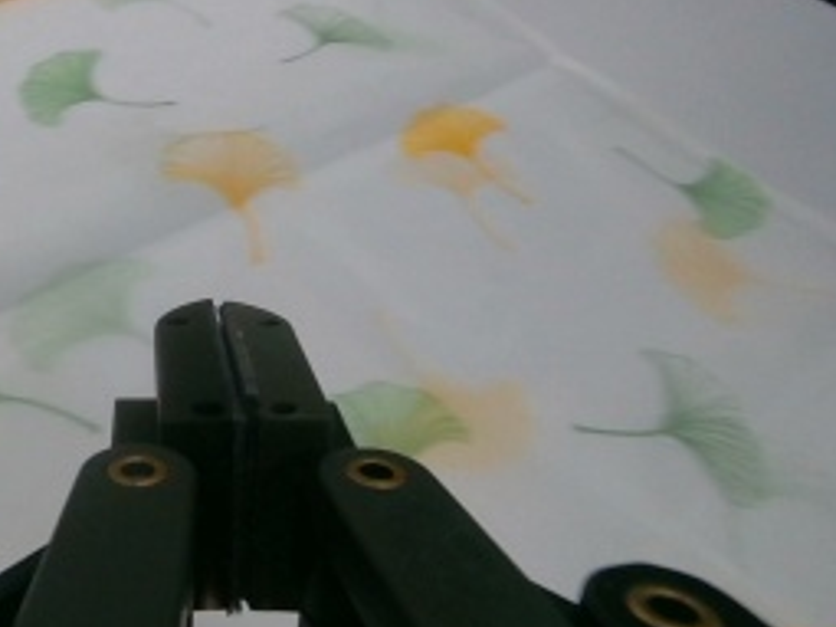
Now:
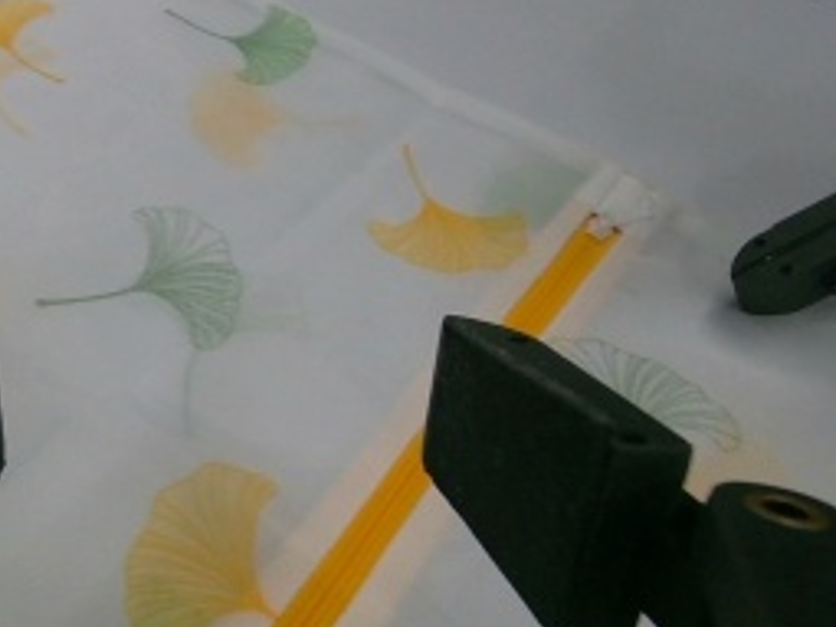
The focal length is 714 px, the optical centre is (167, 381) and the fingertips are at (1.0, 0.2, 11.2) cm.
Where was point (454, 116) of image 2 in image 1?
out of view
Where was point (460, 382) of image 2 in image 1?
out of view
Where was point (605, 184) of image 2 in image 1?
out of view
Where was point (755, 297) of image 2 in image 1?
out of view
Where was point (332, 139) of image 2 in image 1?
[803, 307]
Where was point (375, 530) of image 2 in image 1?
out of view
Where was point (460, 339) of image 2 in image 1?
out of view
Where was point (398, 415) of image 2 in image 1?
out of view
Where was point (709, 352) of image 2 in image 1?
out of view
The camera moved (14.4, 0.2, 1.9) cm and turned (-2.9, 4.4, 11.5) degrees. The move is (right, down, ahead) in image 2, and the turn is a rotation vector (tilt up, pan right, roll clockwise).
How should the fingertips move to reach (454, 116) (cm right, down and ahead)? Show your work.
In image 1: out of view, so can't triangulate
Depth by eye ≈ 27.0 cm
Right of the camera = (x − centre x) × depth / focal length = (454 − 167) × 27.0 / 714 = 10.9 cm
Down from the camera = (y − centre y) × depth / focal length = (116 − 381) × 27.0 / 714 = -10.0 cm
From the fingertips = (right, down, depth) − fingertips = (10.9, -10.0, 27.0) − (1.0, 0.2, 11.2) = (9.9, -10.2, 15.8) cm
Would the fingertips close on that exact spot? no
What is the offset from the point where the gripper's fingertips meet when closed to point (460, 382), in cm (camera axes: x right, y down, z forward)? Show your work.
In image 1: out of view, so can't triangulate
Depth by eye ≈ 10.2 cm
Right of the camera = (x − centre x) × depth / focal length = (460 − 167) × 10.2 / 714 = 4.2 cm
Down from the camera = (y − centre y) × depth / focal length = (382 − 381) × 10.2 / 714 = 0.0 cm
From the fingertips = (right, down, depth) − fingertips = (4.2, 0.0, 10.2) − (1.0, 0.2, 11.2) = (3.2, -0.2, -1.0) cm
Would the fingertips close on that exact spot? maybe
